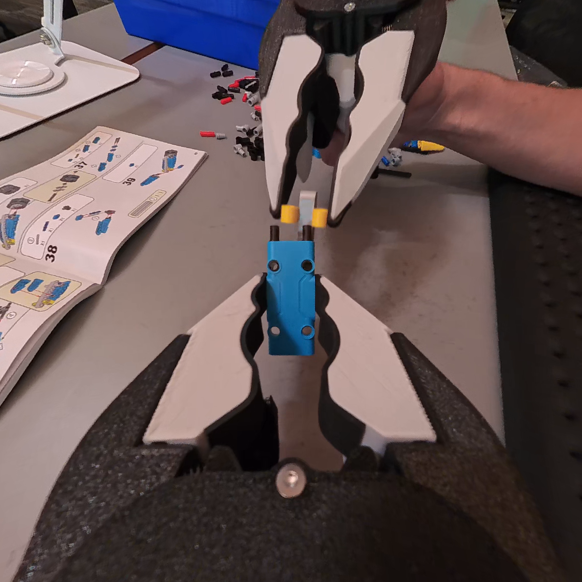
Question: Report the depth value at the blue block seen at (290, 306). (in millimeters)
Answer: 133

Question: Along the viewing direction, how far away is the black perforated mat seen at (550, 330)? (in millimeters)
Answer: 194

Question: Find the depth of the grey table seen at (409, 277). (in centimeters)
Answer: 23.7

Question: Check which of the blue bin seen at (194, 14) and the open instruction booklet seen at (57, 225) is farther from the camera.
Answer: blue bin

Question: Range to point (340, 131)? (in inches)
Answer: 8.0

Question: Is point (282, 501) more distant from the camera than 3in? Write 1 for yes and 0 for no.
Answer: 0

